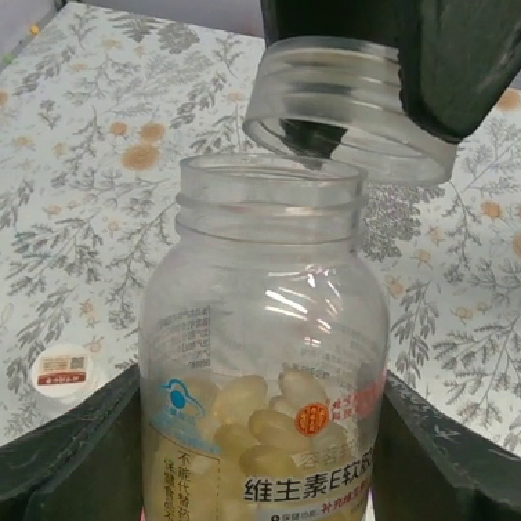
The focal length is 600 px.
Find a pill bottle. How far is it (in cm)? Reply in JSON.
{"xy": [266, 318], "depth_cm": 9.8}
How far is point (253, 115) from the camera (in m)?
0.104
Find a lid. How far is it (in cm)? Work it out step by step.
Position in the image: (326, 112)
Endpoints: (342, 160), (377, 44)
Size in the image = sqrt((377 - 342)^2 + (160 - 44)^2) = 121 px
Actual size: about 1.9 cm
Depth = focal length * actual size / size in the image = 600 * 1.9 / 121 = 9.4 cm
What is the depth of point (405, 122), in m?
0.094
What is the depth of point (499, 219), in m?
0.574
